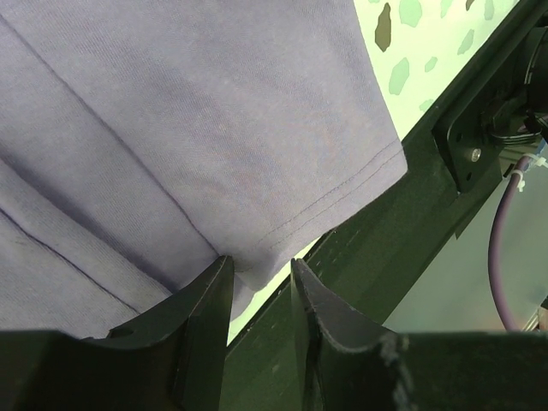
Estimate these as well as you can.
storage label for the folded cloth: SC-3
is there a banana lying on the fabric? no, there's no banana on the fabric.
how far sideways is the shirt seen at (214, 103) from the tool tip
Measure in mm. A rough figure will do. Around 16 mm to the left.
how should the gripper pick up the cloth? pinch it gently by the edge and lift slowly so it doesn't snag or bunch up.
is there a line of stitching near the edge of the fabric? yes, there's stitching running along near its edge.
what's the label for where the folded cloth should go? the folded cloth should go to SC-3.
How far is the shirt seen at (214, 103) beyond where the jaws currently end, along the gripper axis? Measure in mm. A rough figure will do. Approx. 33 mm.
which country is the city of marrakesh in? marrakesh is in morocco.
